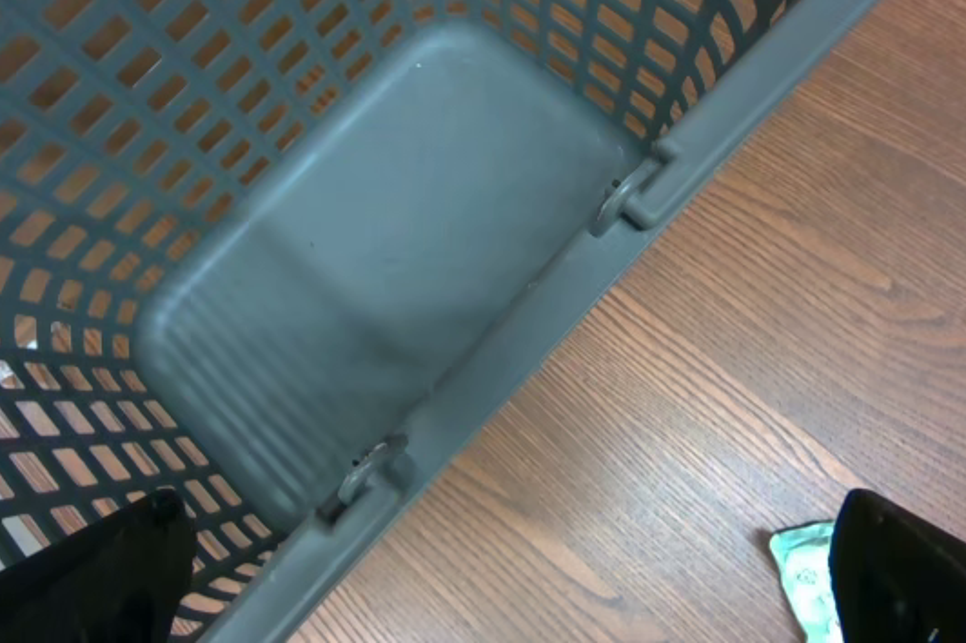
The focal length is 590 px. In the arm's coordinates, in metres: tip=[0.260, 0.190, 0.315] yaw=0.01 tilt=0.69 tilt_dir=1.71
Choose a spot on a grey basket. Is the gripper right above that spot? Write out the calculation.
Grey basket: pixel (427, 168)
Spot straight below the gripper: (531, 474)
Offset right in the image ≈ -0.075 m
Offset up in the image ≈ 0.223 m
Image right, in the arm's axes = (cos(yaw), sin(yaw)) = (cos(0.01), sin(0.01)) = (1.000, 0.010)
Image up, in the arm's axes = (-sin(yaw), cos(yaw)) = (-0.010, 1.000)
Move = offset right * image right + offset up * image up = -0.075 * (1.000, 0.010) + 0.223 * (-0.010, 1.000) = (-0.077, 0.222) m
Goal = tip + move = (0.260, 0.190) + (-0.077, 0.222) = (0.183, 0.412) m
Distance to move = sqrt((-0.077)^2 + 0.222^2) = 0.235 m
Lined up (within 0.02 m)? 0.235 >= 0.02, so no
